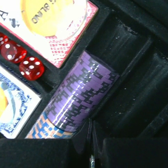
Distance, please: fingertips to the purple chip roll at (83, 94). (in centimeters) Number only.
3.5
